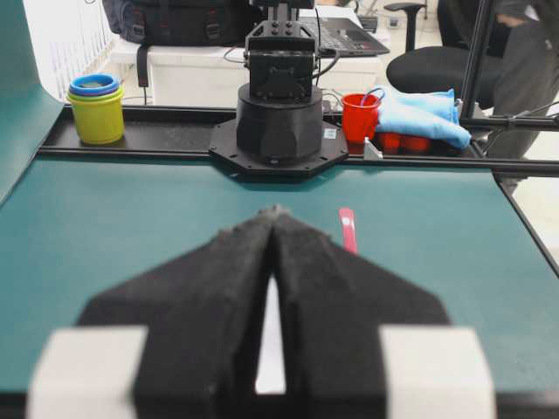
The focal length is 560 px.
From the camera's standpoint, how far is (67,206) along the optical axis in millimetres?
666

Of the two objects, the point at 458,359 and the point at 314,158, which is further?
the point at 314,158

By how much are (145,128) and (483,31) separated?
0.54m

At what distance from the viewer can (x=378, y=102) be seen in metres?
0.83

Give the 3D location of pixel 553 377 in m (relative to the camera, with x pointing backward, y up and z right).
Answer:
(-0.461, -0.143, 0.237)

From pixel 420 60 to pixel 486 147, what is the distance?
1180 millimetres

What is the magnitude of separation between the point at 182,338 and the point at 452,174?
75.9 centimetres

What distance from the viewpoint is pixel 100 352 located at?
0.06 m

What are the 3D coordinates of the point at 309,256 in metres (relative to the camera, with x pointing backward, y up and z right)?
(-0.084, -0.008, 0.006)

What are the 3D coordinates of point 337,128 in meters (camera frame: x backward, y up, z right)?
(-0.839, 0.117, 0.102)

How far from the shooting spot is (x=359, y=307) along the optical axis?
0.223 feet

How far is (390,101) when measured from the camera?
843 millimetres

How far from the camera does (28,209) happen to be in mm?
658

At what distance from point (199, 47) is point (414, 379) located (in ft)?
4.46

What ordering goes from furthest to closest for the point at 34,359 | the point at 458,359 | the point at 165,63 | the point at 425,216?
1. the point at 165,63
2. the point at 425,216
3. the point at 34,359
4. the point at 458,359

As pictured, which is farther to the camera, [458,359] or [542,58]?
[542,58]

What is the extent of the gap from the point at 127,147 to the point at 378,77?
81.9cm

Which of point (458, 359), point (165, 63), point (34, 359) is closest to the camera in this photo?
point (458, 359)

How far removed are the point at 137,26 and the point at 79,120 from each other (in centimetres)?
61.3

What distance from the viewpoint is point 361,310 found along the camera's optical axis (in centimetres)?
6.7

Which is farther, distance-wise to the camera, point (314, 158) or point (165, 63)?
point (165, 63)

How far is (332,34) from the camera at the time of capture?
1478mm

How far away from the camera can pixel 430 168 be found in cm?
78.0
